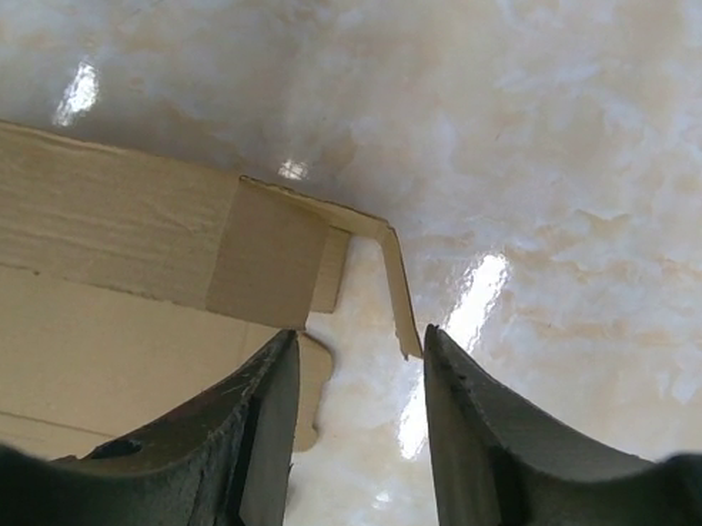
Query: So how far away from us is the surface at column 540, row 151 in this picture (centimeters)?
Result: 27.9 cm
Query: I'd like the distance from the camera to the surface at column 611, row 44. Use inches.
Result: 10.6 in
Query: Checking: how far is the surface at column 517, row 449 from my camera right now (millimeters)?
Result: 72 mm
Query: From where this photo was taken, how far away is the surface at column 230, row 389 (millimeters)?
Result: 101 mm
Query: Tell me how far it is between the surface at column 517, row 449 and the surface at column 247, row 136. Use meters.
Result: 0.242 m
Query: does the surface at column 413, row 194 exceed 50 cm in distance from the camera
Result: No
